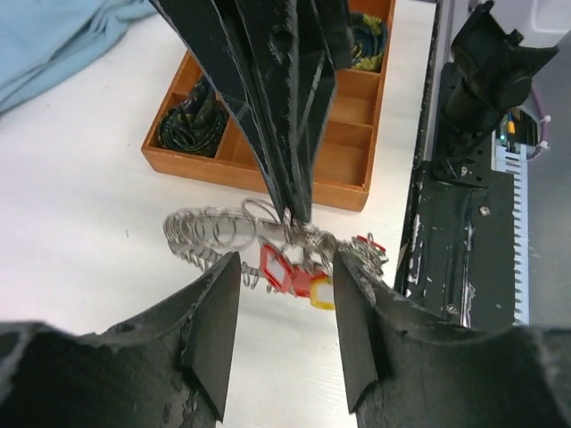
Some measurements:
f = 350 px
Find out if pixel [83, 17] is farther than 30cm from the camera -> Yep
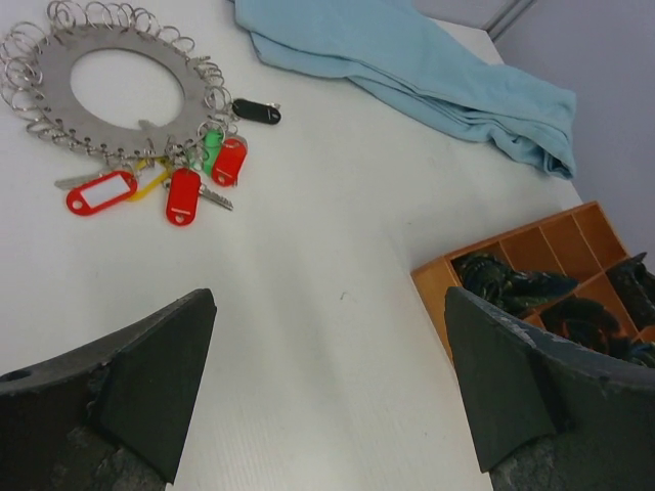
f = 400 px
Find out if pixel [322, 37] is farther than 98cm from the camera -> Nope
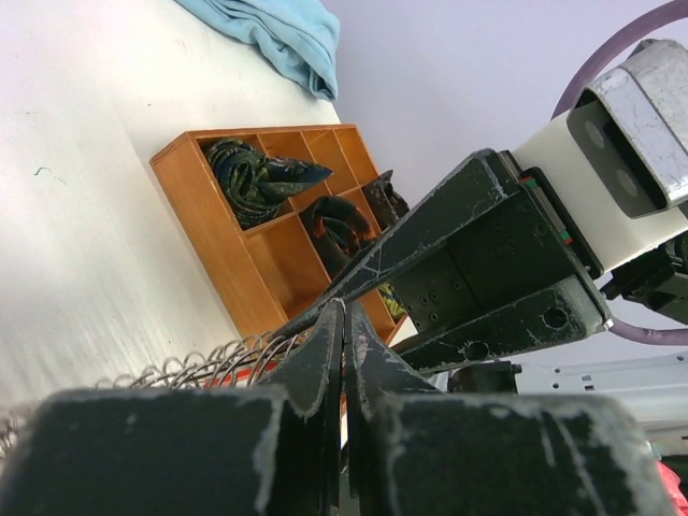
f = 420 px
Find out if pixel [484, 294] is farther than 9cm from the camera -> Yep
